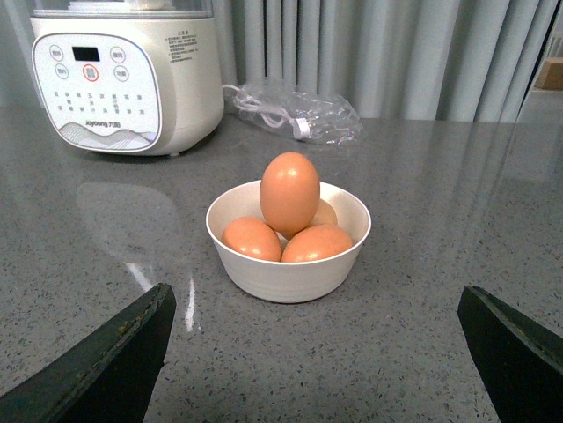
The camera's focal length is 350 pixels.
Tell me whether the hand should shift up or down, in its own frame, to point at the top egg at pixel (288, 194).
down
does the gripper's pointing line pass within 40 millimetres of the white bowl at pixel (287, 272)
no
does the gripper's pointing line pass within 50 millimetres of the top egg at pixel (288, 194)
yes
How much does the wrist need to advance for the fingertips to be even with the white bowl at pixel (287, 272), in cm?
9.0
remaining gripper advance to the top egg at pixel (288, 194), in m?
0.133
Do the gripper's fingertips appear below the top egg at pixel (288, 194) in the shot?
yes
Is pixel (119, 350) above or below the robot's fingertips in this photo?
below
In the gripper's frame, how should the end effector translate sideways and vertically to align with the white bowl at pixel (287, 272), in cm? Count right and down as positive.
-0.5, 6.6
